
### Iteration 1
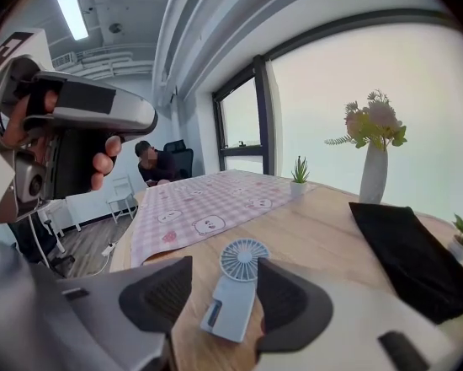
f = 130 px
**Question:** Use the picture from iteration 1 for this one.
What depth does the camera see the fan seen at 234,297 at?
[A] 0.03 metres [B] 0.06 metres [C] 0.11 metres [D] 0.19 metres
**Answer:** C


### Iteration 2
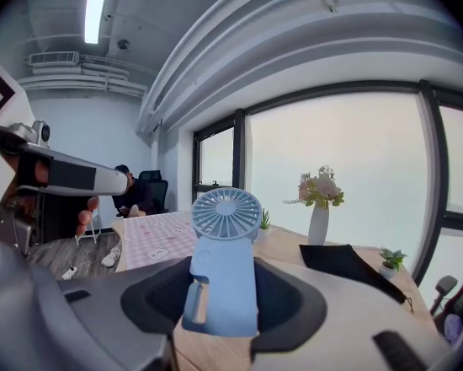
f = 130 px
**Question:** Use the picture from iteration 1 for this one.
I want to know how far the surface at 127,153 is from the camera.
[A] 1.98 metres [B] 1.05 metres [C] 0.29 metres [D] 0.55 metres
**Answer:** A


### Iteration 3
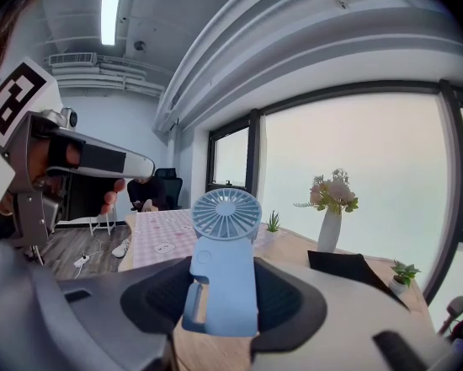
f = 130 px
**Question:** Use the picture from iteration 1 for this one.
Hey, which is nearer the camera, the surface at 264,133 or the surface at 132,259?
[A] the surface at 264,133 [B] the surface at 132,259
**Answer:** B

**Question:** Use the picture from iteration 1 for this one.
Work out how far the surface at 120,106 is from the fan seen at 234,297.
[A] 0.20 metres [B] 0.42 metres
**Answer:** A

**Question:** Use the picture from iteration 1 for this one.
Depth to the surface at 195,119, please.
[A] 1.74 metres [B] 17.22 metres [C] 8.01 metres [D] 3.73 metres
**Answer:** A

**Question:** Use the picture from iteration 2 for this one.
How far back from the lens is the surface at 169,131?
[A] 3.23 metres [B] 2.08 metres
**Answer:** B

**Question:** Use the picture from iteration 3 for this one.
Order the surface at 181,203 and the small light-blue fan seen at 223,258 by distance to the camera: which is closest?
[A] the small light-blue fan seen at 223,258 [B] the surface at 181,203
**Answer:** A

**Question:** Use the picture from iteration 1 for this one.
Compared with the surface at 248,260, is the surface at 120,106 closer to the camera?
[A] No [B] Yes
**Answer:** B

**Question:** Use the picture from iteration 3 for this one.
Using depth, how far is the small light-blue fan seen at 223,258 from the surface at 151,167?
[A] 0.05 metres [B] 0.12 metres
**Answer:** B

